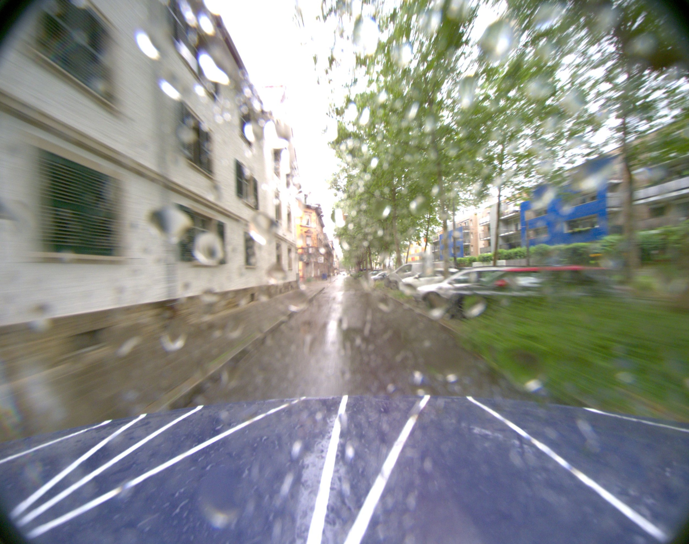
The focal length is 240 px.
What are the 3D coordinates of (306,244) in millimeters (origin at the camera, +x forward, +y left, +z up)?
(36353, 5840, 4533)

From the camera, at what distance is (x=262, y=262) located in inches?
514

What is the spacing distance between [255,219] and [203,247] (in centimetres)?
447

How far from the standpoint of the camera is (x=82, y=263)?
13.6 ft

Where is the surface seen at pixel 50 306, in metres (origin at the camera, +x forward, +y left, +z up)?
(3.67, 4.47, -0.49)

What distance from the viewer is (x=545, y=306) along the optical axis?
14.0 feet

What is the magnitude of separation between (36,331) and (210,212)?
553cm

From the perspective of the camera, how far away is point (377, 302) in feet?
35.8

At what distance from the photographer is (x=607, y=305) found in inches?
146

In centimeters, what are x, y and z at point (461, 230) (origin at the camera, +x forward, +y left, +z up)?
(5335, -2546, 971)

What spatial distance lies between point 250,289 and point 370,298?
229 inches

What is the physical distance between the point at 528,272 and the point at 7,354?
814cm

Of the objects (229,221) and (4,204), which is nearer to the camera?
(4,204)

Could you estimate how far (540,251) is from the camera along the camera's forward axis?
27695 millimetres

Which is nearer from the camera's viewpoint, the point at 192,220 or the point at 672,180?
the point at 192,220

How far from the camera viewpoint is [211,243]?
896 cm

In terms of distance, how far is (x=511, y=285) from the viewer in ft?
16.2

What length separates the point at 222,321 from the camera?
7.76 m

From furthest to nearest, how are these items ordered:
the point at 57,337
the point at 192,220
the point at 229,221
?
the point at 229,221 > the point at 192,220 > the point at 57,337

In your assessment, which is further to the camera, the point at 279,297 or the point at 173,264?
the point at 279,297

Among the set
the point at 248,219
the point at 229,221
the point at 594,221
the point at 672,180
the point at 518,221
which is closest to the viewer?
the point at 229,221

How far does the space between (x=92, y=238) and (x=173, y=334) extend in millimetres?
2741

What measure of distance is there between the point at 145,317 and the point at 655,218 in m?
34.2
